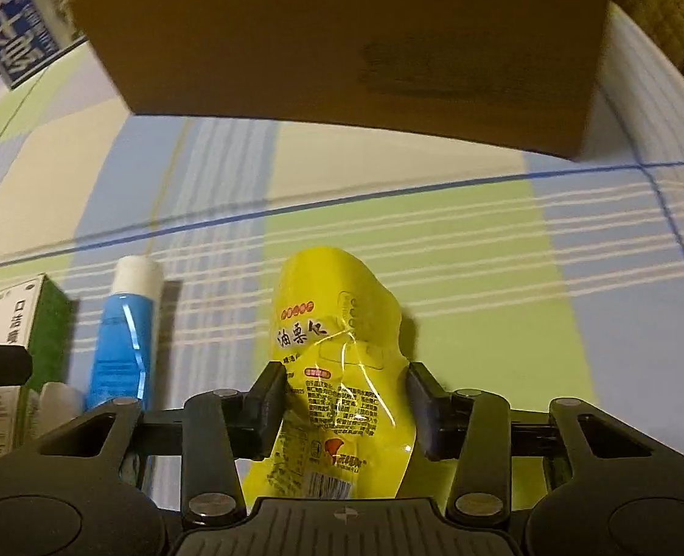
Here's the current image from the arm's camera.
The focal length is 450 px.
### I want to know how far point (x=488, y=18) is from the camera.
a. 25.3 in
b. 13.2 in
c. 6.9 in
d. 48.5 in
c.

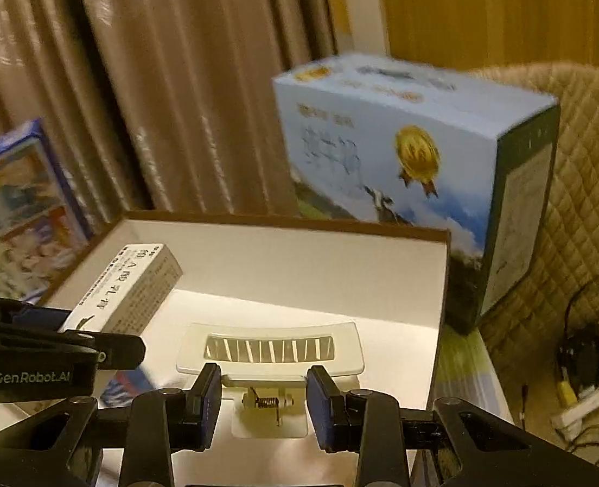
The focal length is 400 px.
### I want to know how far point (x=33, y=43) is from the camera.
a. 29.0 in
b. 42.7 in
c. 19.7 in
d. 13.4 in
b.

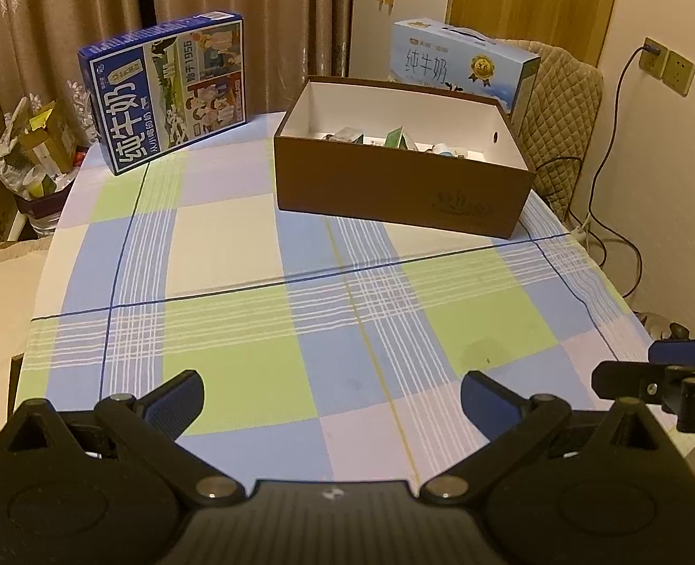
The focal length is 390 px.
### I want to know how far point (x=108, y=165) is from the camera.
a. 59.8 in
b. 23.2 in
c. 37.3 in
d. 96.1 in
b.

